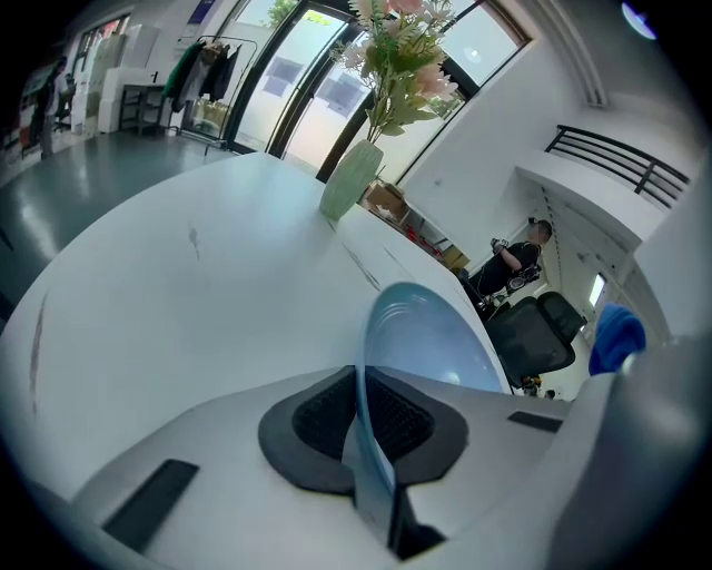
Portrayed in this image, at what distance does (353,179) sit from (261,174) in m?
0.16

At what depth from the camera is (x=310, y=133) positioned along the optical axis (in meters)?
1.76

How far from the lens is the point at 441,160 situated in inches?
70.64

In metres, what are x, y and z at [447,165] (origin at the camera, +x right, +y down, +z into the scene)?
(1.228, -1.604, 1.820)

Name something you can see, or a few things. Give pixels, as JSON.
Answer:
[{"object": "plate", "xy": [428, 341]}]

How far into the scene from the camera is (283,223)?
0.19m

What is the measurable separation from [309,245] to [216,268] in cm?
10.5

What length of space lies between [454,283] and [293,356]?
0.54m

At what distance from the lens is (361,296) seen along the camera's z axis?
187 millimetres

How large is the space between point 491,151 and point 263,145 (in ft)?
10.49

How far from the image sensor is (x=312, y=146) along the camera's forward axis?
1.89 meters

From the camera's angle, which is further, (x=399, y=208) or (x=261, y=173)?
(x=399, y=208)

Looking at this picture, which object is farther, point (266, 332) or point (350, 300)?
point (350, 300)

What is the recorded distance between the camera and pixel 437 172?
74.61 inches

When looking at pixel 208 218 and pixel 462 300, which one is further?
pixel 462 300

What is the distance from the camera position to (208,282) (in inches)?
3.81

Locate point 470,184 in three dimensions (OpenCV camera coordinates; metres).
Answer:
(1.646, -1.453, 1.953)

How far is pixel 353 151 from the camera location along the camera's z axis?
0.20m
